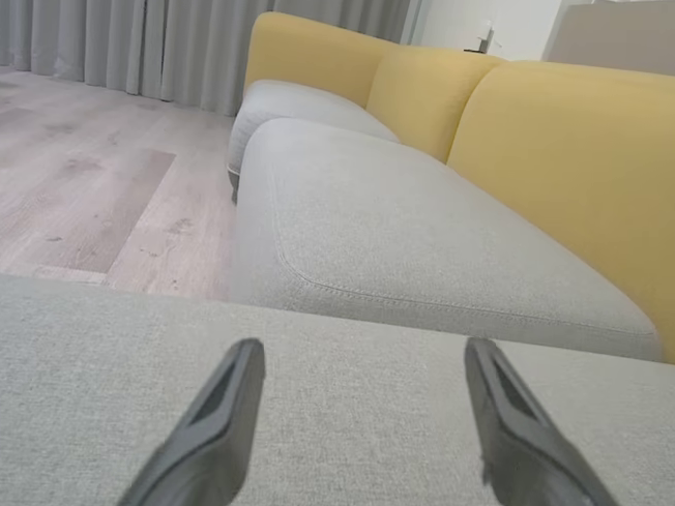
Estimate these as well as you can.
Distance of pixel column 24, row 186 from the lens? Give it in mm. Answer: 1514 mm.
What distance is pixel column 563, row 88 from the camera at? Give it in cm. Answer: 113.1 cm.
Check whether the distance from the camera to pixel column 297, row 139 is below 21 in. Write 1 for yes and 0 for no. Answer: 0
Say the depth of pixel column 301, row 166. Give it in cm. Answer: 93.1 cm.
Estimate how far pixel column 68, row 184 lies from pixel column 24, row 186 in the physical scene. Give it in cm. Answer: 12.3 cm.
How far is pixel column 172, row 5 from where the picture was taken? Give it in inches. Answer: 130.0 in.
